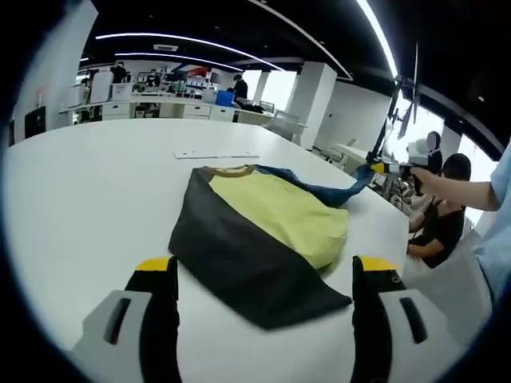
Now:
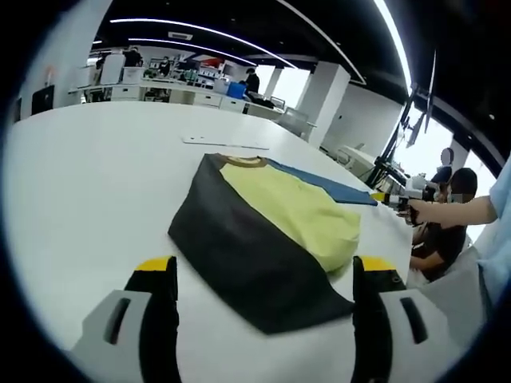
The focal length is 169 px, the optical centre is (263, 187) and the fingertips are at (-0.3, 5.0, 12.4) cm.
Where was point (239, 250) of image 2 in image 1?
[231, 255]
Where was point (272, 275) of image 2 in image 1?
[264, 275]
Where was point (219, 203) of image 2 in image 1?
[210, 213]
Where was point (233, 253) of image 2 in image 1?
[226, 257]
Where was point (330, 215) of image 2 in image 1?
[317, 215]
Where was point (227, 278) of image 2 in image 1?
[223, 280]
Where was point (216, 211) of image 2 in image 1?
[208, 221]
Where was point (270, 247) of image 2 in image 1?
[259, 250]
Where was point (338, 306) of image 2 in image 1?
[332, 300]
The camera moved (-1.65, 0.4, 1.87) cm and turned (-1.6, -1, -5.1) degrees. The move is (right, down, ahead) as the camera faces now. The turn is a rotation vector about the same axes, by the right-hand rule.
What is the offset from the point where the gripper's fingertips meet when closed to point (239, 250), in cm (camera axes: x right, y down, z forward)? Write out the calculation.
In image 1: (231, 255)
Lens distortion: too large to triangulate
Depth: about 17.8 cm
Right of the camera: about -2.6 cm
Down from the camera: about 7.1 cm
From the fingertips = (right, down, depth) - fingertips = (-2.6, 7.1, 17.8) - (-0.3, 5.0, 12.4) = (-2.3, 2.1, 5.4) cm
Between the fingers? no
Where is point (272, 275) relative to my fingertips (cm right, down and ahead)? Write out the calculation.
In image 1: (264, 275)
Lens distortion: too large to triangulate
Depth: about 16.2 cm
Right of the camera: about 1.0 cm
Down from the camera: about 9.4 cm
From the fingertips = (right, down, depth) - fingertips = (1.0, 9.4, 16.2) - (-0.3, 5.0, 12.4) = (1.3, 4.4, 3.8) cm
Between the fingers? no
